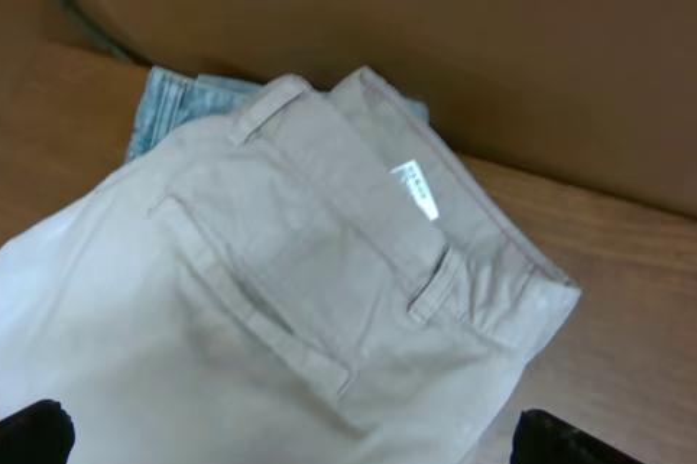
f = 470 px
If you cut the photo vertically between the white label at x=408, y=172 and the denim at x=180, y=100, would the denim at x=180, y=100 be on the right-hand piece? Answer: no
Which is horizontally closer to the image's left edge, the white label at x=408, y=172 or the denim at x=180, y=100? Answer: the denim
